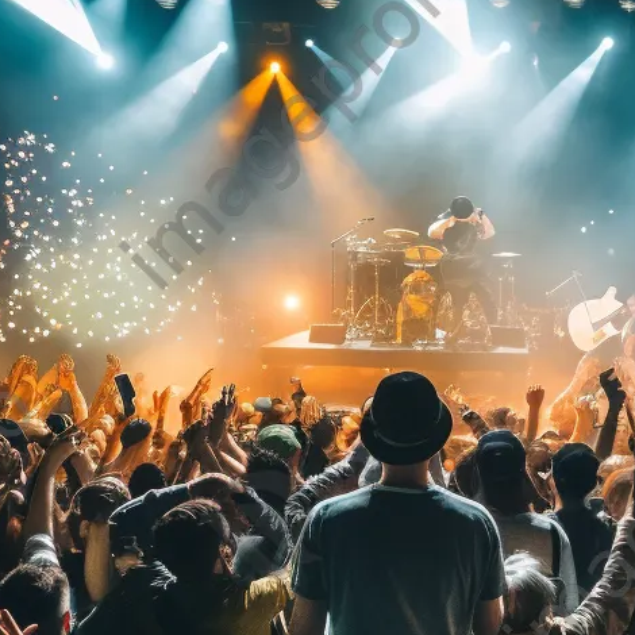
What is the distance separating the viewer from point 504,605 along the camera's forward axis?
202cm

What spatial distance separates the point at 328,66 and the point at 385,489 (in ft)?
50.4

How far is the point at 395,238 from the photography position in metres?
14.4

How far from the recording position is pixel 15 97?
1495 cm

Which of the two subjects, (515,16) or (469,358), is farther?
(515,16)

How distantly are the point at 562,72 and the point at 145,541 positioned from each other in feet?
49.8

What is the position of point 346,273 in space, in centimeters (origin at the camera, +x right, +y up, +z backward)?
(61, 78, -1580)

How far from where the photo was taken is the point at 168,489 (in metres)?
2.92

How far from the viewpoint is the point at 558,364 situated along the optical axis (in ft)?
40.9

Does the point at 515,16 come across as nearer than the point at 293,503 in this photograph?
No

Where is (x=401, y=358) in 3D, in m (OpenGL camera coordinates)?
(1.27, -0.63, -11.94)

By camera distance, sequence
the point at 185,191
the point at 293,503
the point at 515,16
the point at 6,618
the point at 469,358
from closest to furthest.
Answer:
1. the point at 6,618
2. the point at 293,503
3. the point at 469,358
4. the point at 515,16
5. the point at 185,191

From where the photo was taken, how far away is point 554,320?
1450cm

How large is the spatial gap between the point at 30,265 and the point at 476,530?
47.7 feet

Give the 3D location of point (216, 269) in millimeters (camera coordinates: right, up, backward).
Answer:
(-2040, 924, -17885)

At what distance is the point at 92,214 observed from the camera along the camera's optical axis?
16.6 metres

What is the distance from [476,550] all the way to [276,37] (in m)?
15.7

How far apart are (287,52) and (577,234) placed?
6676 millimetres

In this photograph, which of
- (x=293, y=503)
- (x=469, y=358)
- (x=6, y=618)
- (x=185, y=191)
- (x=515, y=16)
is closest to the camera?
(x=6, y=618)

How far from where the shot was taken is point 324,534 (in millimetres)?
2025

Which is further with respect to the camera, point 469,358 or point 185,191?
point 185,191

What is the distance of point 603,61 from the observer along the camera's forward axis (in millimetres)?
15403

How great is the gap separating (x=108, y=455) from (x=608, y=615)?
3637 millimetres
